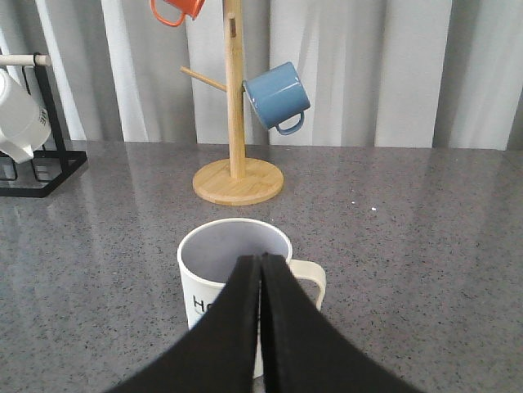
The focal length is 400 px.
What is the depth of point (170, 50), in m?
0.673
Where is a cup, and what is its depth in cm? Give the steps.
Pixel: (276, 94)
Opposite edges: (255, 112), (304, 91)
Size in the image = √((304 − 255)² + (112 − 91)²) = 53 px
Physical size ≈ 6.9 cm
Distance from the camera = focal length × physical size ÷ size in the image = 400 × 6.9 ÷ 53 = 52.1 cm
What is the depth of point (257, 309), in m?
0.090
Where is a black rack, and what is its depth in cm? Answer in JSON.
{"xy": [69, 160], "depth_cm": 64.7}
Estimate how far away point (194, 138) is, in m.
0.745
